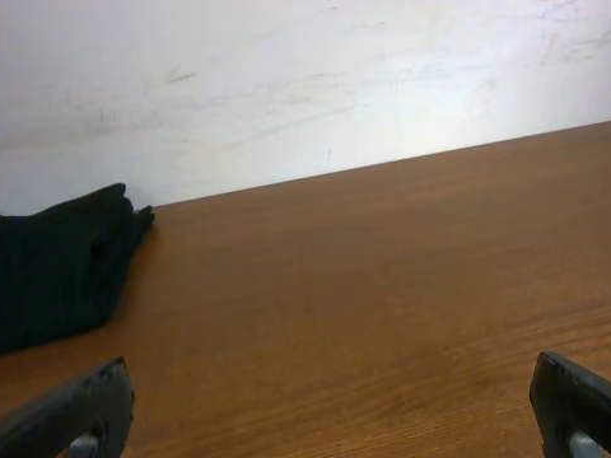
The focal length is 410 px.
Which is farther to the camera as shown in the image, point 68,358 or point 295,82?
point 295,82

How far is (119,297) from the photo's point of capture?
0.428m

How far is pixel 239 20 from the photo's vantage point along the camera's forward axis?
0.534 m

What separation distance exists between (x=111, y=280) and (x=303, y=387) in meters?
0.246

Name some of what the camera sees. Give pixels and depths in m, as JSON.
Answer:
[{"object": "white wall", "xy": [309, 76], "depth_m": 0.576}]

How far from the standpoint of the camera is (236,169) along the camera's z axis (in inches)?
24.46

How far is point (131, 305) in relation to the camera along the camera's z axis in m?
0.426

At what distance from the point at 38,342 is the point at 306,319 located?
0.246m

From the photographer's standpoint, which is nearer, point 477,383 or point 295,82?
point 477,383

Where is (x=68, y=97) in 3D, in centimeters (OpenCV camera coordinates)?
(-30.2, -16.8, 54.6)

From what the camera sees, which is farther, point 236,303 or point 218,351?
point 236,303

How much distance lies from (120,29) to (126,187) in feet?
0.680

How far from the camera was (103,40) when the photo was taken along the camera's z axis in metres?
0.523

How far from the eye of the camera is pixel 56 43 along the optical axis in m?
0.519

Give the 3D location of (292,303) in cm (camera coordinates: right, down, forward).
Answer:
(-1.2, 7.0, 39.2)

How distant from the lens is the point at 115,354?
0.369m

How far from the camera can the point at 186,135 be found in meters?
0.588

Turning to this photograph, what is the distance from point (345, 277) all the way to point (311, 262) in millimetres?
47
